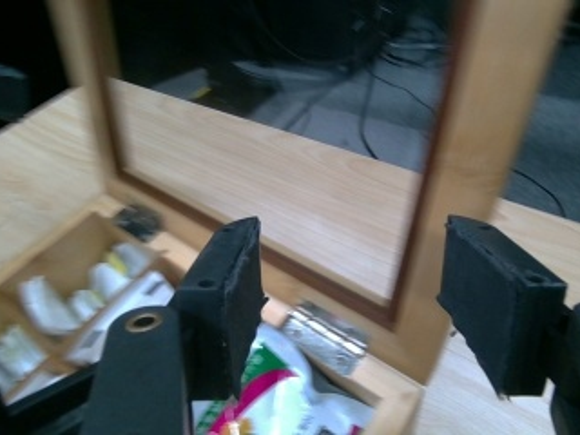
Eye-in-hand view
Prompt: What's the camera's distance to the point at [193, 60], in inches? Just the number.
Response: 65.2

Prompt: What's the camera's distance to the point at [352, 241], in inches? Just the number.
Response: 11.6

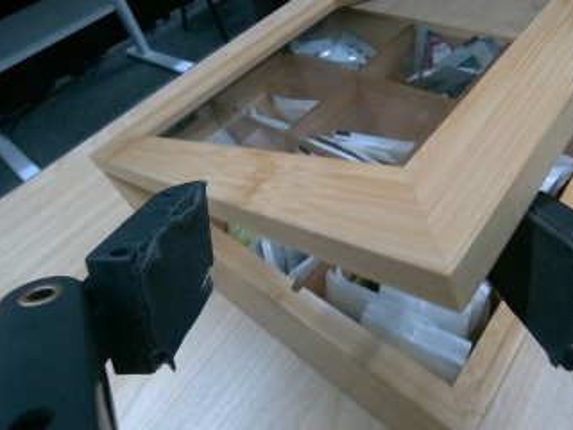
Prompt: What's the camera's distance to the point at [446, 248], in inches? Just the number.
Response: 2.6

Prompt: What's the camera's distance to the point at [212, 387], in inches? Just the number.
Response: 8.5

